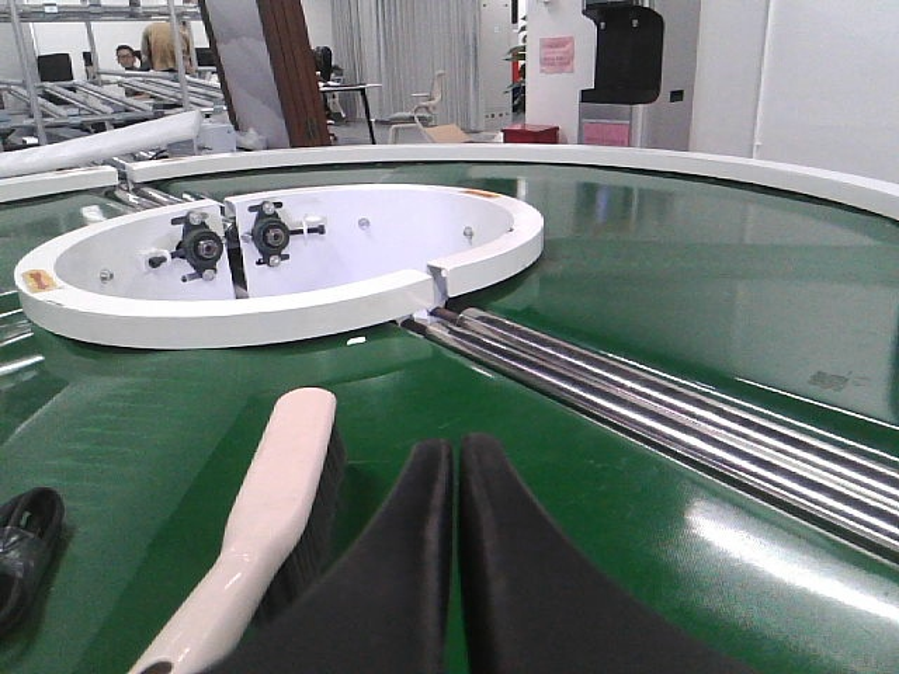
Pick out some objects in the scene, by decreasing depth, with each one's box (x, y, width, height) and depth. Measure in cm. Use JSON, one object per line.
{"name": "black plastic part", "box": [251, 212, 40, 52], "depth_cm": 113.4}
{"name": "black plastic part", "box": [181, 226, 44, 46], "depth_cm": 105.1}
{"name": "white curved frame", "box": [14, 194, 530, 156], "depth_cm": 67.0}
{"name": "metal rod", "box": [424, 320, 475, 236], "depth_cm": 38.1}
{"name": "black plastic part", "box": [0, 487, 65, 149], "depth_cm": 35.9}

